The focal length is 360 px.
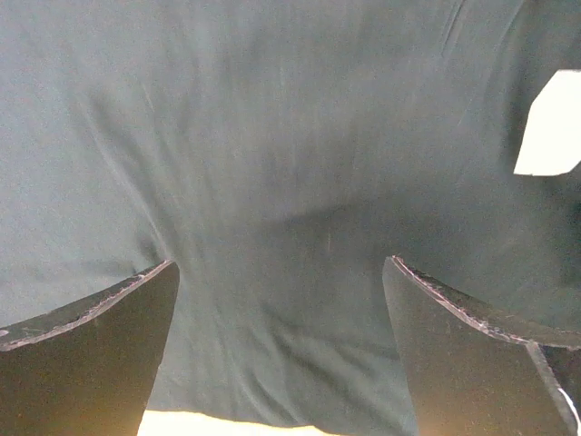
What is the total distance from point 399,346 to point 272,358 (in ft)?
0.39

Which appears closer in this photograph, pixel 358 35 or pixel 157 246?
pixel 358 35

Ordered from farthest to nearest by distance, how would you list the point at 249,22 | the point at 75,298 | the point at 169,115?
the point at 75,298 > the point at 169,115 > the point at 249,22

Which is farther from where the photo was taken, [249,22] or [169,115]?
[169,115]

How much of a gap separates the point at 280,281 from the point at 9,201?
8.78 inches

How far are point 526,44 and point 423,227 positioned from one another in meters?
0.09

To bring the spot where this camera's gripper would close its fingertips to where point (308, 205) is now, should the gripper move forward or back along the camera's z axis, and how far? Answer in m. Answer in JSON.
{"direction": "forward", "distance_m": 0.050}

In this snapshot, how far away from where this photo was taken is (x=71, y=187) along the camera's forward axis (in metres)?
0.25

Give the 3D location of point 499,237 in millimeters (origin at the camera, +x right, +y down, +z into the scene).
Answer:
(101, 8, 173)

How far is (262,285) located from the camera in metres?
0.22

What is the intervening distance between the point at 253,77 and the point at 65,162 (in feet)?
0.49

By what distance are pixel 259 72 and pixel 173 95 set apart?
5.6 centimetres

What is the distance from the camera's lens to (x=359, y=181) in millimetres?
188

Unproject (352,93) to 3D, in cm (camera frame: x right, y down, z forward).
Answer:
(3.0, -6.4, 18.0)

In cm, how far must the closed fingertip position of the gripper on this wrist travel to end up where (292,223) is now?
5.9

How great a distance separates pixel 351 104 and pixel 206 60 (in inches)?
3.39

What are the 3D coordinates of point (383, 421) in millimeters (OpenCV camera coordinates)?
(55, 120, 213)

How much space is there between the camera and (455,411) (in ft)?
0.28

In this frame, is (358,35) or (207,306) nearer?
(358,35)

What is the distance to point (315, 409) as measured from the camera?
22.5 centimetres

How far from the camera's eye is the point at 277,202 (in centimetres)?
20.5

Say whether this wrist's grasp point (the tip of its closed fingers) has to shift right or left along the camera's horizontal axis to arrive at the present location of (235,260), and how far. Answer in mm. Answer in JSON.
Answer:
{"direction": "left", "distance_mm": 30}

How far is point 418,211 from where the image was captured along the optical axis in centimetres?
18.2

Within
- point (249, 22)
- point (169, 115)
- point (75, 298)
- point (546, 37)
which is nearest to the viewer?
point (546, 37)

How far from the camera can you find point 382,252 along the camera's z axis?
19.2 cm

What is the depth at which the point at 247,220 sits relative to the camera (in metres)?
0.21

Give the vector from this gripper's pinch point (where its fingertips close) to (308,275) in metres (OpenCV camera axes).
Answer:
(0.014, 0.013, 0.059)
